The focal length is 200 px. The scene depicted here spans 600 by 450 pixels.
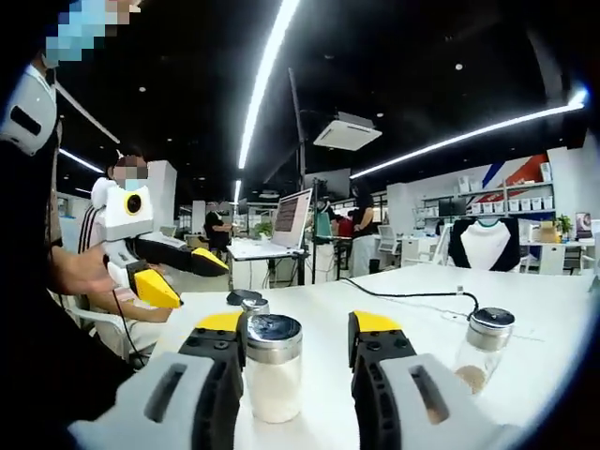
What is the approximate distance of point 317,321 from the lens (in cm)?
40.4

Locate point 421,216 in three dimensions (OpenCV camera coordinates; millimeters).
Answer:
(3556, -238, 4843)

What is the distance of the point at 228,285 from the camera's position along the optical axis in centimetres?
301.7

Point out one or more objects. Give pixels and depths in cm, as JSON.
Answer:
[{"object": "monitor", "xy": [291, 216], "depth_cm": 88.6}]

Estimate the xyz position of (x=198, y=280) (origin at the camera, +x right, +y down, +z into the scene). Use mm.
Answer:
(-1778, 1017, 3145)

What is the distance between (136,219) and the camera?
0.18 metres

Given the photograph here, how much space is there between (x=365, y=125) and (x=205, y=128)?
2940 millimetres

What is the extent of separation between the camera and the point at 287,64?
187.8cm

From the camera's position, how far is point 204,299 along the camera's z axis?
501 millimetres

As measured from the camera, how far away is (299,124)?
0.62 metres

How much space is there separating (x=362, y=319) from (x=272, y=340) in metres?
0.08

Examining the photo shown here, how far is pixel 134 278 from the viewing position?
0.414 feet

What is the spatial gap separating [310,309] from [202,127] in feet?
12.77

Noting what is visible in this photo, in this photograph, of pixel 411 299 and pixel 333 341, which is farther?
pixel 411 299

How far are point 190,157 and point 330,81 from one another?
387.2 cm

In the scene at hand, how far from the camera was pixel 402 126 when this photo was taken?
3.04 metres

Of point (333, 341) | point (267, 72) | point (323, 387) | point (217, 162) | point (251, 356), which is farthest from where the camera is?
point (217, 162)

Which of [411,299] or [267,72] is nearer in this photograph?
[411,299]
